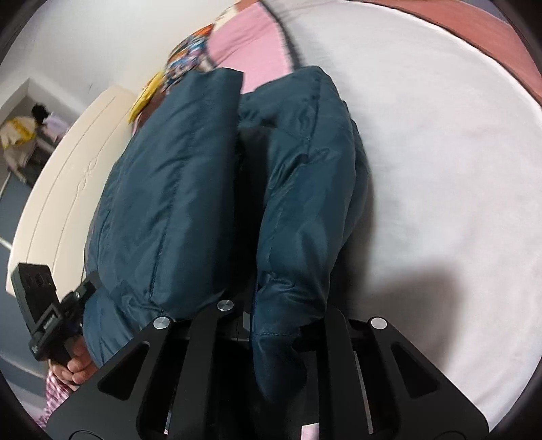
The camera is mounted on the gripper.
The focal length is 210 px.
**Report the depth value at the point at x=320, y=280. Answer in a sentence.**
It's about 7.1 cm away.

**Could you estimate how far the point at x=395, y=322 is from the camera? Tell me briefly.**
Roughly 9.9 cm.

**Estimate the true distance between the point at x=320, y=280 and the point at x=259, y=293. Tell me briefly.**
approx 2.3 cm

